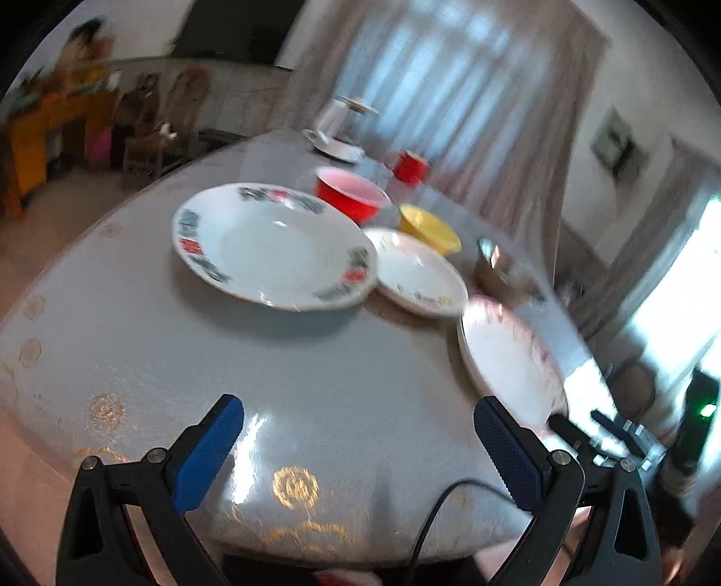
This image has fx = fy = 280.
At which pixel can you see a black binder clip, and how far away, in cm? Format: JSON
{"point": null, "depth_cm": null}
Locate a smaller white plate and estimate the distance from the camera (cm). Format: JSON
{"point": [419, 272], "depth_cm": 37.0}
